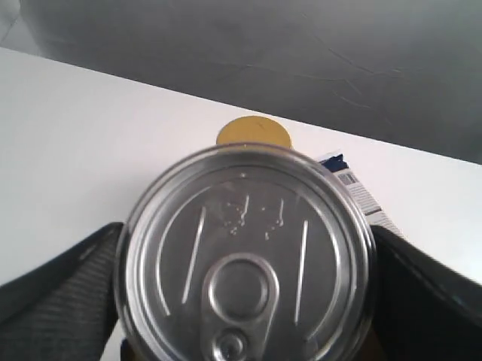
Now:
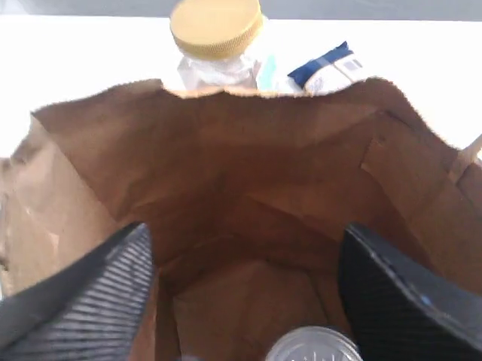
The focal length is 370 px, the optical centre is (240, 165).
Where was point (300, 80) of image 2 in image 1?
hidden
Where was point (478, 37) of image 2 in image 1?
[443, 163]
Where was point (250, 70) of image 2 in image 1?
hidden
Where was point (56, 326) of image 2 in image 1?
on the gripper
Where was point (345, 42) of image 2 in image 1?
[341, 155]
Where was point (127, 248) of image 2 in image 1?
on the gripper
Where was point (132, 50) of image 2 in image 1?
[150, 117]
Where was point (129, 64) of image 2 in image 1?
[147, 132]
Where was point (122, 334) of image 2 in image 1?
on the gripper
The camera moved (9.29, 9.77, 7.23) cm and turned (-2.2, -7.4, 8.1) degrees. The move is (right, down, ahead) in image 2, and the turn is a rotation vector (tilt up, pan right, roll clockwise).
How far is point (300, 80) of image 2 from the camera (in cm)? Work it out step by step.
In image 1: hidden, so can't triangulate
Depth by eye ≈ 49.8 cm
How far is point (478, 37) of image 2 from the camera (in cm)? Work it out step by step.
In image 1: (443, 163)
Lens distortion: small
Without the rotation = (443, 163) rotated by (2.2, 7.4, -8.1) degrees = (507, 113)
Disparity in y = 113 - 37 = 76 px
Pixels from centre = 113 - 165 = -52 px
Depth = (focal length * move down - pixels from centre * move ahead) / disparity = (370 * 9.77 - (-52) * 7.23) / 76 = (3614.9 - (-375.96)) / 76 = 3990.86 / 76 = 52.5 cm
